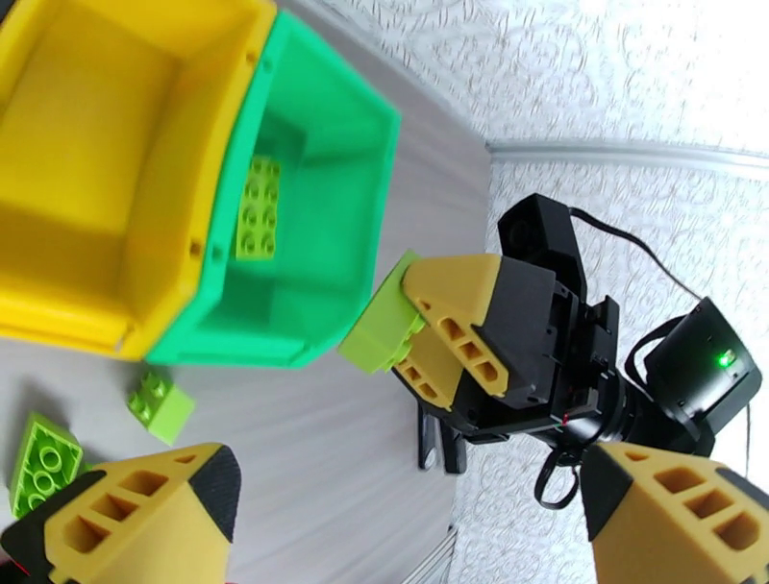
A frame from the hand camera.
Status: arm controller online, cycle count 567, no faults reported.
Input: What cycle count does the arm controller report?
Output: 567 cycles
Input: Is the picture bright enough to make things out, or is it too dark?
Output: It is brightly lit and things are easy to make out.
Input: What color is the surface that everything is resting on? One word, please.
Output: Gray
Input: sideways offset the long green brick at column 257, row 209 vs gripper
Answer in mm.
Output: 87 millimeters to the left
Input: How far across, left or right, is the held light green brick at column 383, row 325 from the jaws in mm?
Output: 8 millimeters to the left
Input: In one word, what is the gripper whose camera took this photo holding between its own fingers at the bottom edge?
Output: Nothing
Input: In the tool frame, what's the up-or-down component of the offset to the long green brick at column 257, row 209 from the tool axis in mm?
Output: 17 millimeters up
